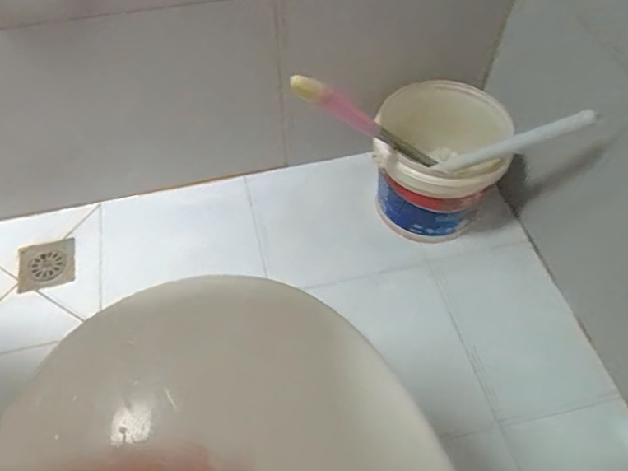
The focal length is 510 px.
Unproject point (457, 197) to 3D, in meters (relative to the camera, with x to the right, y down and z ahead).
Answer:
(0.240, -0.064, 0.859)

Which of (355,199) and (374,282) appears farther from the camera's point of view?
(355,199)

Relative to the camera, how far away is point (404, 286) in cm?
93.2

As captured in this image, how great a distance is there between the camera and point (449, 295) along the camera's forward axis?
912 mm

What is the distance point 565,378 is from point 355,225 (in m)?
0.444

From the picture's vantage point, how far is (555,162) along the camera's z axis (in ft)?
2.682

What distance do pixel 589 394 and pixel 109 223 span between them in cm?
93.2

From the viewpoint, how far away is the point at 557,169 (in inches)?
33.01

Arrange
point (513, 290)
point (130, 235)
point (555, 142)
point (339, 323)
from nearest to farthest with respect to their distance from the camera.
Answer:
1. point (339, 323)
2. point (555, 142)
3. point (513, 290)
4. point (130, 235)

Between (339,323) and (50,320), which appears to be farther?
(50,320)

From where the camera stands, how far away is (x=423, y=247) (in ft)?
3.195

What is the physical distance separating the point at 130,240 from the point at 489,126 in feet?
2.425

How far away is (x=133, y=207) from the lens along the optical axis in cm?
108.2

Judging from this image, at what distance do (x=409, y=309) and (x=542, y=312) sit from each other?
226 millimetres

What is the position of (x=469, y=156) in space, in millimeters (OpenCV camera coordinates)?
(269, -136, 886)

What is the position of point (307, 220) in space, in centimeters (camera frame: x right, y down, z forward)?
(-1.3, -3.0, 101.2)

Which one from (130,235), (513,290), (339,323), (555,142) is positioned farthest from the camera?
(130,235)

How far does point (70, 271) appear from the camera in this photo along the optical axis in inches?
39.42

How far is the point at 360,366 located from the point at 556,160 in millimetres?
574

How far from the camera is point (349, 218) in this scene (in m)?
1.008

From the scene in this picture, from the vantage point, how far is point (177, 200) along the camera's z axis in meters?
1.087

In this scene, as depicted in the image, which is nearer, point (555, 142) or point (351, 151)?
point (555, 142)

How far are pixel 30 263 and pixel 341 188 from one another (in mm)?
637
